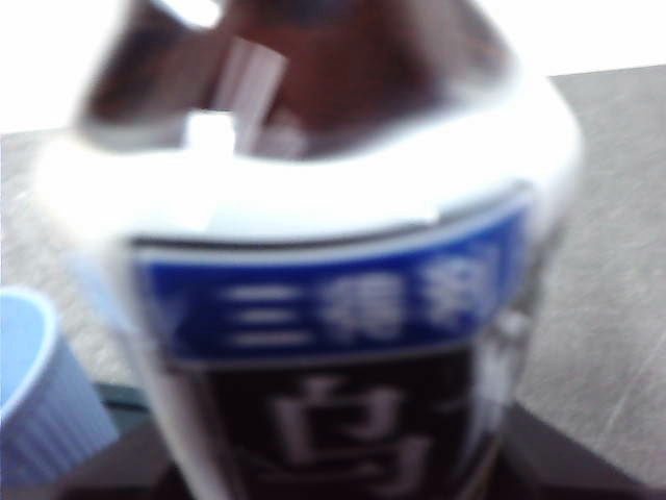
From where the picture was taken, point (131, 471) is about 70 millimeters away.
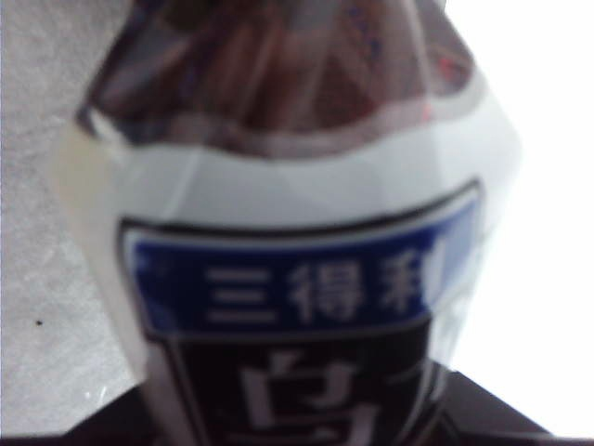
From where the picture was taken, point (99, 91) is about 195 millimeters away.
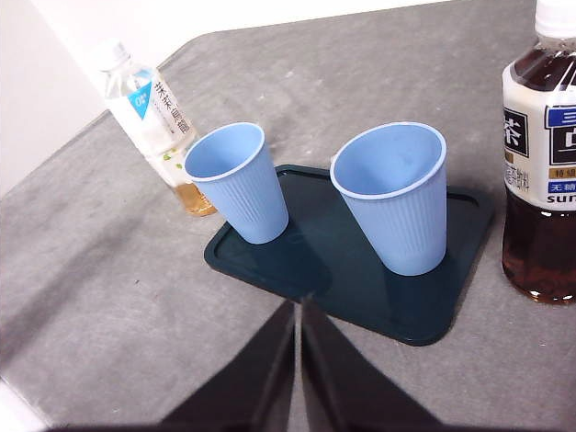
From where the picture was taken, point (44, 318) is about 483 millimeters away.
